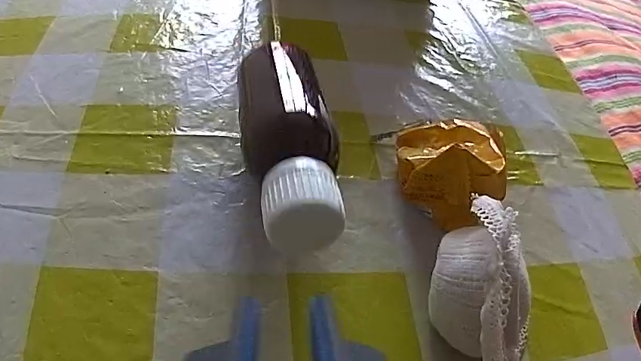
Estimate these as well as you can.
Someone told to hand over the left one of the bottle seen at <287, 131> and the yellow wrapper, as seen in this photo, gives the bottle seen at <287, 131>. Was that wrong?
no

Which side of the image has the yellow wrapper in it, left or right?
right

